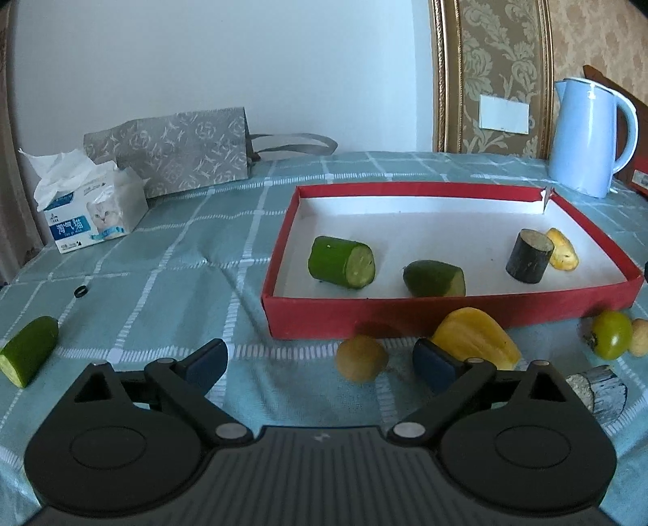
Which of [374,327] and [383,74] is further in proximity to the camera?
[383,74]

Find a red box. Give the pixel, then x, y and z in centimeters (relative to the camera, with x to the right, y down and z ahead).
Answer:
(412, 315), at (5.1, 2.5, 16.2)

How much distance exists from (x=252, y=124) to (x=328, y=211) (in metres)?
0.49

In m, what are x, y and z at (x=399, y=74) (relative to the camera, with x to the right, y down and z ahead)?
(0.198, -0.494, 0.634)

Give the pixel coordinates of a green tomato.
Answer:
(612, 334)

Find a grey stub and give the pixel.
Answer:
(600, 393)

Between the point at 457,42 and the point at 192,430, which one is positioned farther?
the point at 457,42

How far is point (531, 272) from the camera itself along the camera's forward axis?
205mm

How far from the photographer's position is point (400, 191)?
31.6cm

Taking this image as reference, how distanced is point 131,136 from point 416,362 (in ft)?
1.62

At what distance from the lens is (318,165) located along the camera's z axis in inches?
19.82

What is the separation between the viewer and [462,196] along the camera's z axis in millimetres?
314

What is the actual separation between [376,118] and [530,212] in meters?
0.51

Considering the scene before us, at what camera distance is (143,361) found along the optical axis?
16.9 centimetres

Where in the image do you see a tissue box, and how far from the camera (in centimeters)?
[93, 211], 29.9 centimeters

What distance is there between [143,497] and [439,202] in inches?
13.63

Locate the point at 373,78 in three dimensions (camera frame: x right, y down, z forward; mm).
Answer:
(129, -475, 638)

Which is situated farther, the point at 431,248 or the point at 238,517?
the point at 431,248

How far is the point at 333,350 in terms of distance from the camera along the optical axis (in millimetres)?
177

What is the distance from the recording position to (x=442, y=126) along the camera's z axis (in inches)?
24.44

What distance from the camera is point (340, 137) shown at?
0.72 metres

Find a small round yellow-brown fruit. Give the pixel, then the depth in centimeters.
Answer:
(361, 358), 14.5 centimeters

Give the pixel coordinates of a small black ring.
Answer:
[81, 290]
